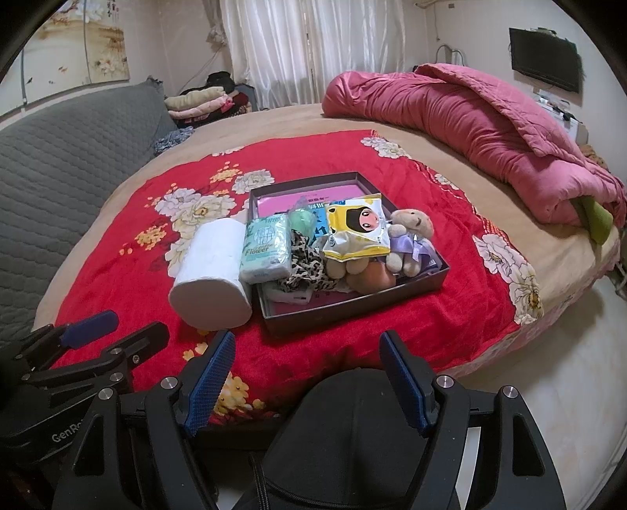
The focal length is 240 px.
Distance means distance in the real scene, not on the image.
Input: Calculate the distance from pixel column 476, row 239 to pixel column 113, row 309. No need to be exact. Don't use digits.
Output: Sixty-three centimetres.
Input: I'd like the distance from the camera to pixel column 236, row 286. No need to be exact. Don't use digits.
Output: Twenty-four centimetres.
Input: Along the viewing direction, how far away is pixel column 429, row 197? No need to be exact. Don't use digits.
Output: Forty-two centimetres.
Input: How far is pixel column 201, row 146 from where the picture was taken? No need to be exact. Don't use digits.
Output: Ninety-four centimetres.
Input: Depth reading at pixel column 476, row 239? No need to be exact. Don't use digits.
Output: Thirty-four centimetres.
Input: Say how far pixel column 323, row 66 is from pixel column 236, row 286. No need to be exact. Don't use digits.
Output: Three hundred centimetres.
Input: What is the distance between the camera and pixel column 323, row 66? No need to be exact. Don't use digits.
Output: Two hundred eight centimetres.
